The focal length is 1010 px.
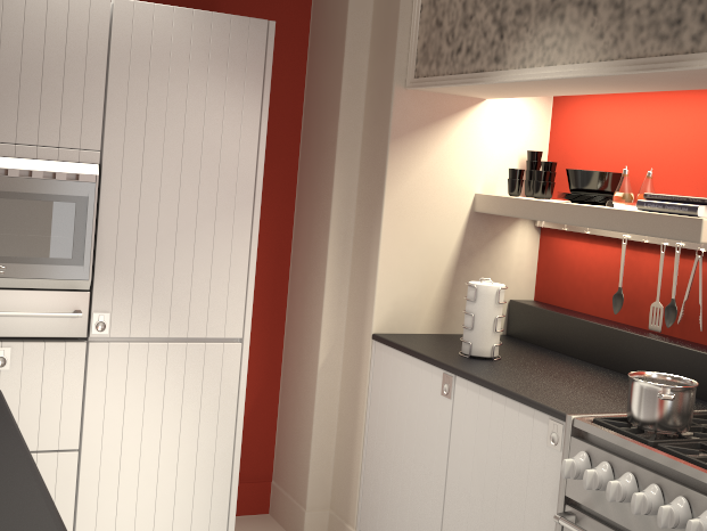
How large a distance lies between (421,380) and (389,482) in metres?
0.50

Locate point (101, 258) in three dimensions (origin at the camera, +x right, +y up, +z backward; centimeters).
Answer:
(-95, 3, -380)

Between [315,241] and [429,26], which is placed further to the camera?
[315,241]

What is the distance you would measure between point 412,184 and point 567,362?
1.00 meters

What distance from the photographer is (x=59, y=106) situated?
3663 mm

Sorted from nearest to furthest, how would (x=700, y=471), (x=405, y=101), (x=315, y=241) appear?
(x=700, y=471)
(x=405, y=101)
(x=315, y=241)

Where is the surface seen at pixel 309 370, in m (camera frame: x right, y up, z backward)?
(-0.21, -0.48, -4.68)

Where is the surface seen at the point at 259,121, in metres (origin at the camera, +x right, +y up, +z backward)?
(-0.38, 0.57, -4.00)

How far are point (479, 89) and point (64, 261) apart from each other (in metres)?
1.75

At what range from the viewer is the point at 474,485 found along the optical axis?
3.64 m

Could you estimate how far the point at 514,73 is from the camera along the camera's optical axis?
141 inches

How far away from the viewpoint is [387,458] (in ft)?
13.9

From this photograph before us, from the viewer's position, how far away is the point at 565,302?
451 centimetres

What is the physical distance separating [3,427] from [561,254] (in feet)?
9.23

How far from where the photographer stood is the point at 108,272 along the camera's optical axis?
382cm

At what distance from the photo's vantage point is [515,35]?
11.8 ft

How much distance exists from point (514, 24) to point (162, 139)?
1386 mm

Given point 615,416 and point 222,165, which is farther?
point 222,165

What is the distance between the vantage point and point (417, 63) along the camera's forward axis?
4242mm

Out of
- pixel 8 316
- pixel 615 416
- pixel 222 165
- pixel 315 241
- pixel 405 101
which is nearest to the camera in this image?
pixel 615 416

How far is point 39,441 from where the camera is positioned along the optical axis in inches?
149

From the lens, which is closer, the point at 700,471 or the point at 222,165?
the point at 700,471

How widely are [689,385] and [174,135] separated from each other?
6.76ft
